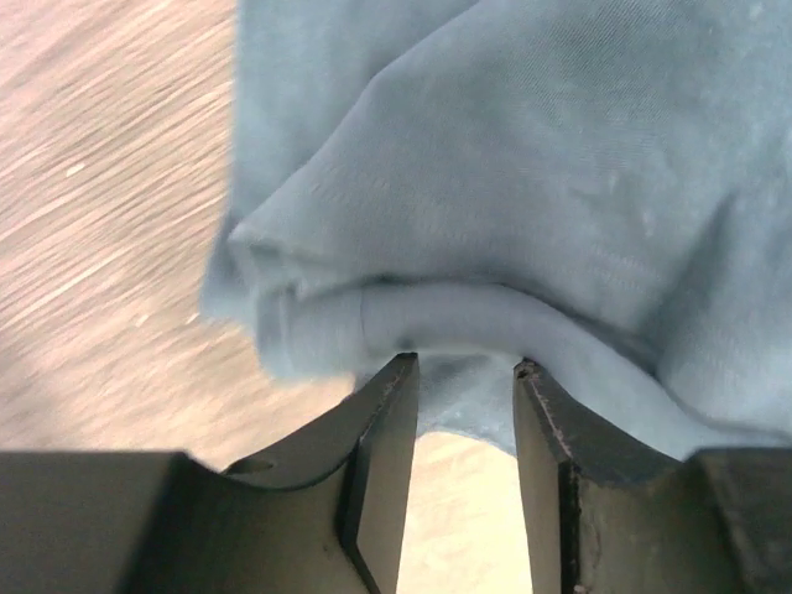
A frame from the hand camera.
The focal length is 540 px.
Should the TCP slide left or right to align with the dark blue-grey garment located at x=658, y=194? right
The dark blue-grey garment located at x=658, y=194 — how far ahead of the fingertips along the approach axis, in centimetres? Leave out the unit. 3
